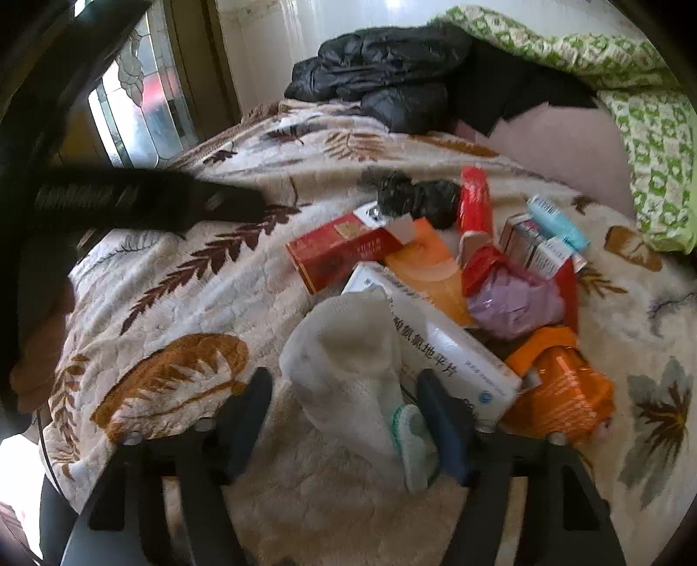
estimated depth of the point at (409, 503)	100 mm
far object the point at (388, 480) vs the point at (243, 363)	the point at (243, 363)
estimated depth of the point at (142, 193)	62 mm
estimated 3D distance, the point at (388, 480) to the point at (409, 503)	18 mm
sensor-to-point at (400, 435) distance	80 mm
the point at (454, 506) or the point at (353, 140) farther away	the point at (353, 140)
